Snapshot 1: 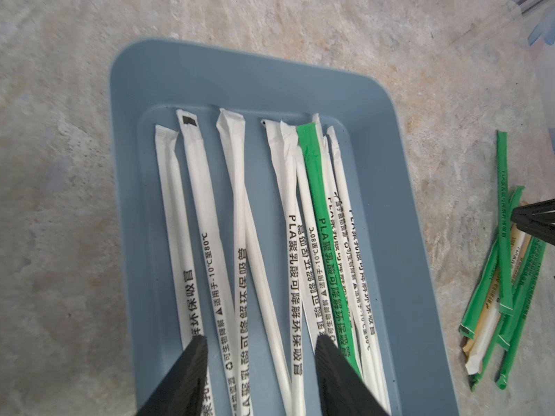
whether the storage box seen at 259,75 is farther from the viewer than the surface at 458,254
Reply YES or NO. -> NO
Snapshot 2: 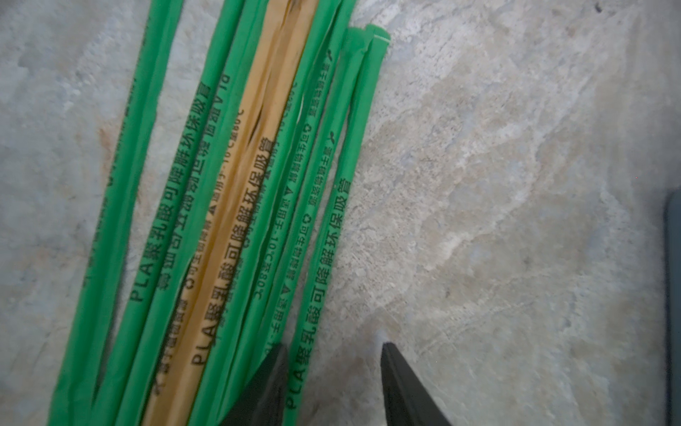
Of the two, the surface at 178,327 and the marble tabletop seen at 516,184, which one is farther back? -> the marble tabletop seen at 516,184
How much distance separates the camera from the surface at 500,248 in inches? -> 4.5 in
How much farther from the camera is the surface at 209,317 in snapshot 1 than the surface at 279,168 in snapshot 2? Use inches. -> 0.9 in
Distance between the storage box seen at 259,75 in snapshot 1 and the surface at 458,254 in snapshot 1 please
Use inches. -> 9.8 in
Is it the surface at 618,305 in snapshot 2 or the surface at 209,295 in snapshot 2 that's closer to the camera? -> the surface at 209,295 in snapshot 2
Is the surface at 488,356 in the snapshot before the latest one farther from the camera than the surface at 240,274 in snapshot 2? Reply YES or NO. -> YES
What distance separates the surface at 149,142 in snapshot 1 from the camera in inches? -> 5.2 in
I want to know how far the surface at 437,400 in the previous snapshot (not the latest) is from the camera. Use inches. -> 6.6 in
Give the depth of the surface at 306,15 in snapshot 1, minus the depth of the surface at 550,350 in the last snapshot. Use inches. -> 4.0 in
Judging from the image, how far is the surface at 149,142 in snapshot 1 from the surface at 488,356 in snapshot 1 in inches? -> 13.7 in
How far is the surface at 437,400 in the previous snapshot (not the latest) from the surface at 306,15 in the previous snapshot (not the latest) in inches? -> 11.9 in
